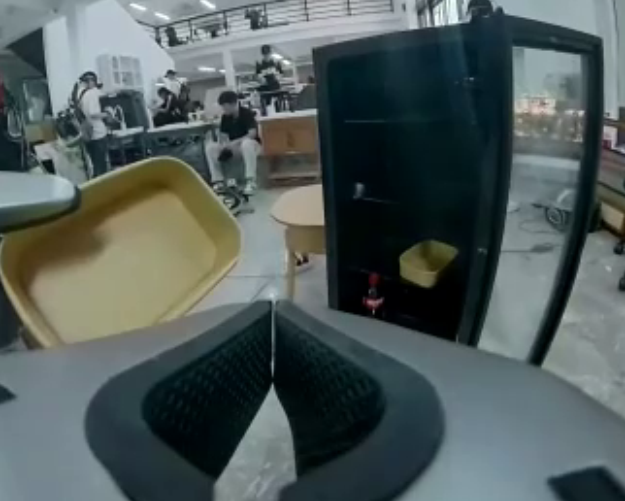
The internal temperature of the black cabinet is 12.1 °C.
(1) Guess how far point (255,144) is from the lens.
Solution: 2.811 meters
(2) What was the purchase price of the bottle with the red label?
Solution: The price of the bottle cannot be determined from the photo.
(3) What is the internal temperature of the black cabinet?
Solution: The internal temperature of the black cabinet is 12.1 °C.
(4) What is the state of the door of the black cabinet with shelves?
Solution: Open
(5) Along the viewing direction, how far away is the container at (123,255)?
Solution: 0.218 meters
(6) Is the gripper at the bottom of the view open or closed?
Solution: Mostly closed, with the tips together
